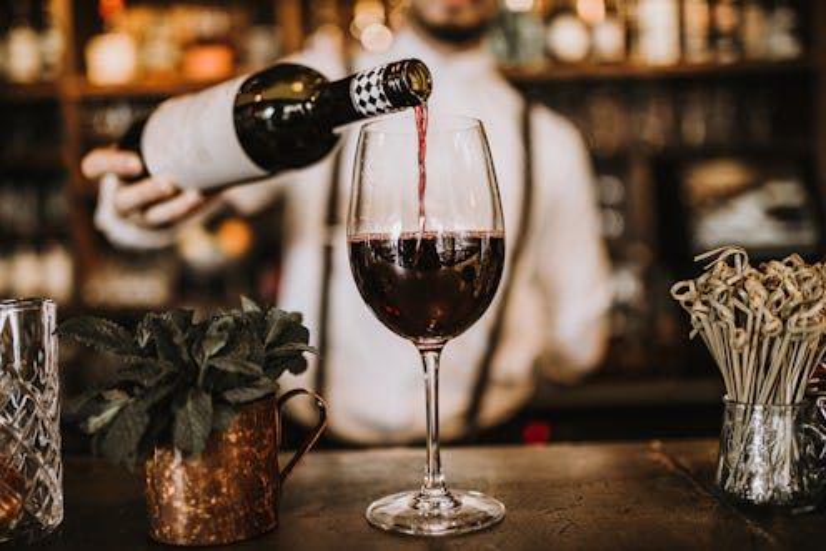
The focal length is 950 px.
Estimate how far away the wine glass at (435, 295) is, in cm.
77.9
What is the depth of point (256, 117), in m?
1.107
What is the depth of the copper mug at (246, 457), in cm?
70.6
